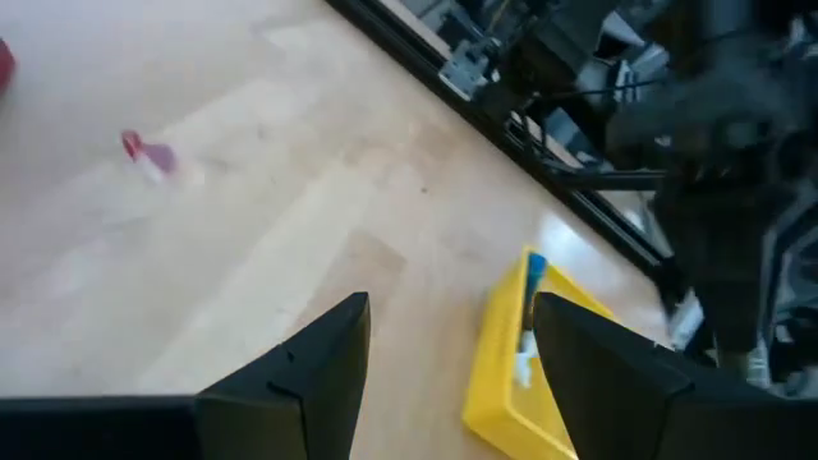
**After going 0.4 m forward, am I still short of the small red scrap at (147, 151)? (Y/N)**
N

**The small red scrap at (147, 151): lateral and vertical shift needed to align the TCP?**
0.173 m to the left; 0.017 m up

